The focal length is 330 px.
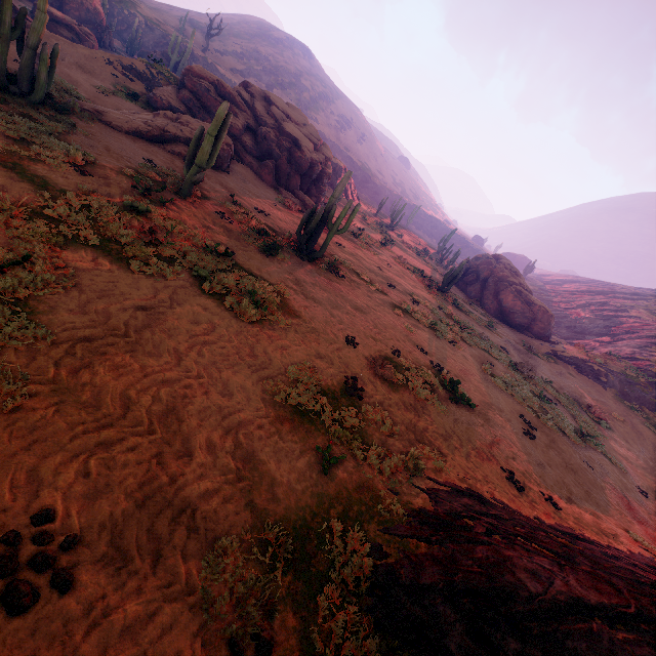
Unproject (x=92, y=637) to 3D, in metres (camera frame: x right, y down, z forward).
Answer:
(-2.03, 2.67, 2.84)

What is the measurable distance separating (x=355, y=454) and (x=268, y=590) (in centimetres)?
296

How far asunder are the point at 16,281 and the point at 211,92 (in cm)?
2114

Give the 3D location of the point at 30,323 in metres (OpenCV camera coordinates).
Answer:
(-4.40, -0.07, 4.84)

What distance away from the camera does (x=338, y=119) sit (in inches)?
2817

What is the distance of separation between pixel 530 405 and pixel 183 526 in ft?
51.9

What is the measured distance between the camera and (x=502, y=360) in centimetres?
1897

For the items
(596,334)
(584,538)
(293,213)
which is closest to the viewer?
(584,538)

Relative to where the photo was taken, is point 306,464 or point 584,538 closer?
point 306,464

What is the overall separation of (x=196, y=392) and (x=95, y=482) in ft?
6.34

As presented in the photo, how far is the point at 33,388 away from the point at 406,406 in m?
7.73

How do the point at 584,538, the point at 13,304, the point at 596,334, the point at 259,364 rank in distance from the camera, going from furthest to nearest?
the point at 596,334
the point at 584,538
the point at 259,364
the point at 13,304

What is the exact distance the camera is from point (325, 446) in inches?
241

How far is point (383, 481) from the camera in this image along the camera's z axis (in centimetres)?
608

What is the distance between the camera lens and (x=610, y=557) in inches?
270

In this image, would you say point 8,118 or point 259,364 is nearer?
point 259,364

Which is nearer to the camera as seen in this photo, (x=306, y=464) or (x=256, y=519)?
(x=256, y=519)

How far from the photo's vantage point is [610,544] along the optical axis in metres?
8.04

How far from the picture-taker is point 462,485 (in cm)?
689

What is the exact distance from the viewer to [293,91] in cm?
6556

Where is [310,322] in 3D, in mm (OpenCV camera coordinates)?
(-537, -169, 9820)

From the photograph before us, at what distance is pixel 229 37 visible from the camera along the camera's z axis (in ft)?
216

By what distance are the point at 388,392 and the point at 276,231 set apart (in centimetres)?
971
